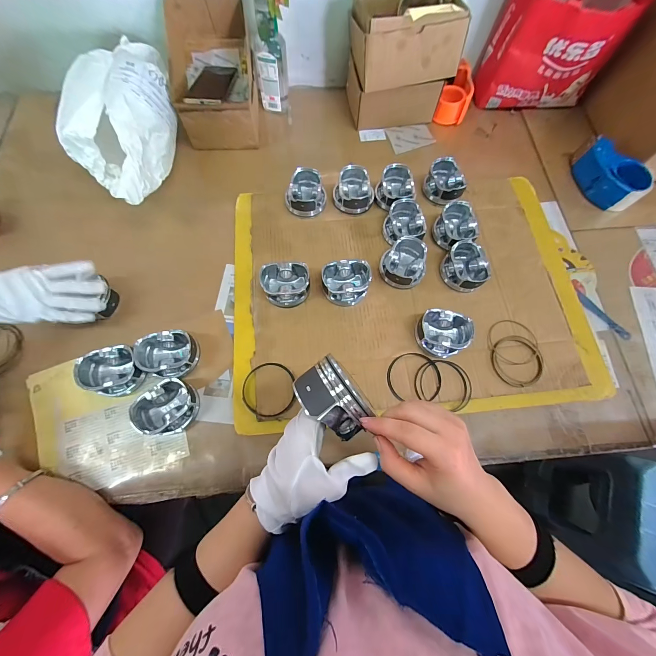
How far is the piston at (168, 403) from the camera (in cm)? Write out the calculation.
Edge pixels: (129, 407), (199, 407)
Actual span ≈ 11.0 cm
Apparent span = 199 − 129 = 70 px
Focal length ≈ 290 px
Depth = focal length × actual span ÷ apparent span = 290 × 11.0 ÷ 70 = 45.6 cm
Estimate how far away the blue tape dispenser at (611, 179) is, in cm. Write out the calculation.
Edge pixels: (582, 148), (636, 202)
Actual span ≈ 16.1 cm
Apparent span = √((636 − 582)² + (202 − 148)²) = 76 px
Depth = focal length × actual span ÷ apparent span = 290 × 16.1 ÷ 76 = 61.4 cm
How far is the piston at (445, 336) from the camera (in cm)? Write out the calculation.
Edge pixels: (415, 333), (474, 333)
Actual span ≈ 10.3 cm
Apparent span = 474 − 415 = 59 px
Depth = focal length × actual span ÷ apparent span = 290 × 10.3 ÷ 59 = 50.6 cm
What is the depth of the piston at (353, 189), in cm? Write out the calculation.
Edge pixels: (353, 164), (353, 215)
Actual span ≈ 10.5 cm
Apparent span = 215 − 164 = 51 px
Depth = focal length × actual span ÷ apparent span = 290 × 10.5 ÷ 51 = 59.7 cm
